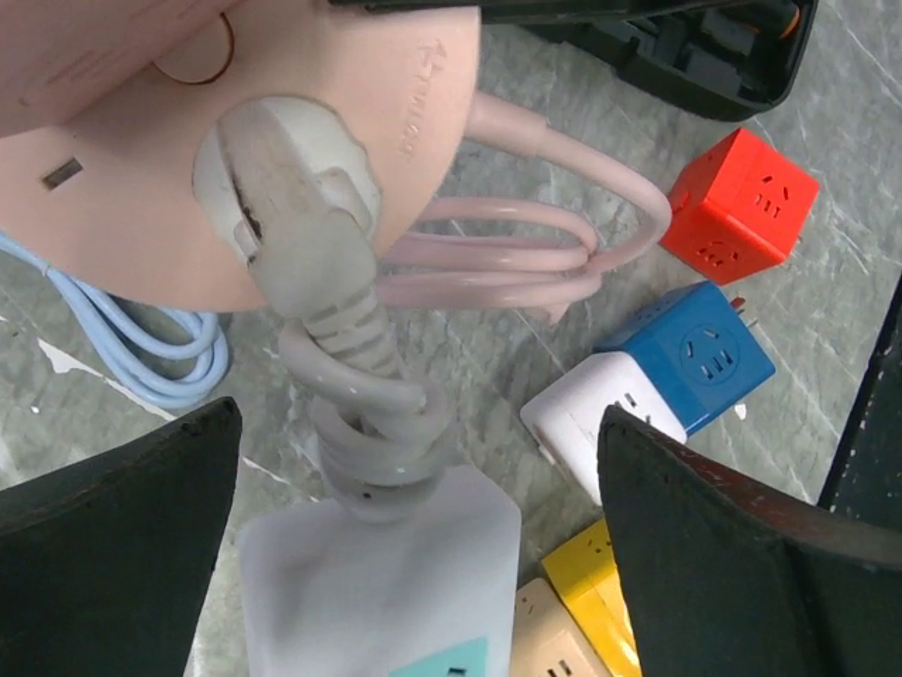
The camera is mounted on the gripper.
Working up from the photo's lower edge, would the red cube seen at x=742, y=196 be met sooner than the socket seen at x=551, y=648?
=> no
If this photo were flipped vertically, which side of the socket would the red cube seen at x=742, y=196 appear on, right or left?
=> right
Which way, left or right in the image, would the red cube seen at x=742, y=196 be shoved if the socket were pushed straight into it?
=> right
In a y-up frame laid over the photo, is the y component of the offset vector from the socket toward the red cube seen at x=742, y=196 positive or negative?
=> positive
